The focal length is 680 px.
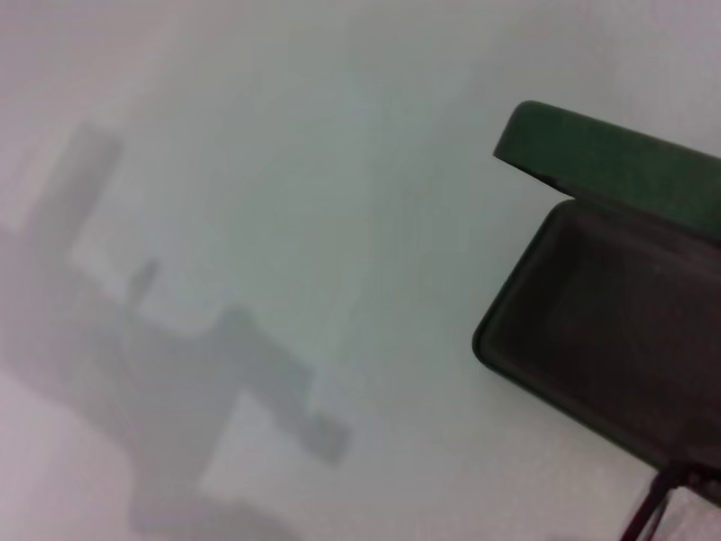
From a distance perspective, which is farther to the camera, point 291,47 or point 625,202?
point 291,47

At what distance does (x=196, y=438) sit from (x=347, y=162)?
124mm

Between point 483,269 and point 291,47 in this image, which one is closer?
point 483,269

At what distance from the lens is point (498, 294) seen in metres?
0.230

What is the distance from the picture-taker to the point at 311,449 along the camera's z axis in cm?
24.2

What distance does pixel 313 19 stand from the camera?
0.309 metres

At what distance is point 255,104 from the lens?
308 mm

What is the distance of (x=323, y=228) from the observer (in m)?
0.271

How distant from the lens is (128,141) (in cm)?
33.7

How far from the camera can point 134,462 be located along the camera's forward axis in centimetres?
27.2

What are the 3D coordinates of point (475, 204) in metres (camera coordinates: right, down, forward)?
(0.039, -0.025, 0.246)

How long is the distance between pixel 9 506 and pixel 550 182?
262 mm

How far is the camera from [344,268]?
26.1 cm

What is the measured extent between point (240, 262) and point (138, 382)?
0.066 m

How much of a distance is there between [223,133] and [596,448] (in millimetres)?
206

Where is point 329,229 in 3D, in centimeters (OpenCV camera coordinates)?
(-1.5, -1.7, 26.9)

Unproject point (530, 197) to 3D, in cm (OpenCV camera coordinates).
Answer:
(5.6, -2.6, 23.8)

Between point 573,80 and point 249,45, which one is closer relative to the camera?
point 573,80

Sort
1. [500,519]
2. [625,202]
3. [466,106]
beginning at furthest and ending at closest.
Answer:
[466,106] > [500,519] > [625,202]

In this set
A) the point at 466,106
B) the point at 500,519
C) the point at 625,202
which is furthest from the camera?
the point at 466,106

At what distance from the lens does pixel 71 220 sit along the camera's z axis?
1.100ft

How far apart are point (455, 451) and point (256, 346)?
90 millimetres
